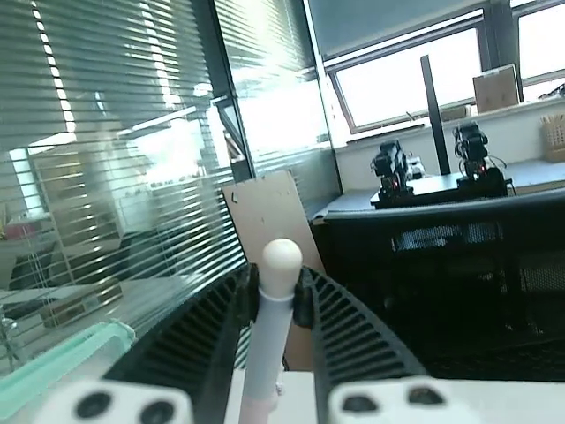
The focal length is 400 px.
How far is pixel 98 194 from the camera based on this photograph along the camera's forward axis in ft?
3.086

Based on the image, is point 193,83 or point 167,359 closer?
point 167,359

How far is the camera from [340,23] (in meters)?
2.310

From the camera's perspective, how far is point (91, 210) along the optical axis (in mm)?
917

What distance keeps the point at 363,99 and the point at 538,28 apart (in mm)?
953

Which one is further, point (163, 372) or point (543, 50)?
point (543, 50)

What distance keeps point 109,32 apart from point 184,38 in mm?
317

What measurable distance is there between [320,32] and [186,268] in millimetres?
1793

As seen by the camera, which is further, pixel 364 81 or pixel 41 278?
pixel 364 81

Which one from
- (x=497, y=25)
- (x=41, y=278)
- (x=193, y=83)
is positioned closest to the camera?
(x=41, y=278)

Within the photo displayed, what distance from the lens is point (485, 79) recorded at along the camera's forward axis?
2029mm

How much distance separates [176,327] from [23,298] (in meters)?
0.824

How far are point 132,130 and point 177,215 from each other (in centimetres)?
26.0

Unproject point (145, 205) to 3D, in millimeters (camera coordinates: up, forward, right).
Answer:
(18, 1054, -385)

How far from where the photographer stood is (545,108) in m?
1.940

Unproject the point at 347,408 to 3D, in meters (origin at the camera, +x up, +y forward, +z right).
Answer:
(-0.036, 0.073, 0.010)

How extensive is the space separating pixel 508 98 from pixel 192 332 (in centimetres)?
229.9

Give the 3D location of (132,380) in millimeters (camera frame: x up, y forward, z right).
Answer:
(-35, 83, -33)

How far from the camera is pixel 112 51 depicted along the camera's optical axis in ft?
3.452

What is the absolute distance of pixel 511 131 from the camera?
2010mm

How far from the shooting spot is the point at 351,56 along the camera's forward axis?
7.704 feet

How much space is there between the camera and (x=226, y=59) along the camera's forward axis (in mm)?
1510

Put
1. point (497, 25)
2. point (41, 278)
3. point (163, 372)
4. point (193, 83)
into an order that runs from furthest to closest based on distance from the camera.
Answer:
point (497, 25), point (193, 83), point (41, 278), point (163, 372)
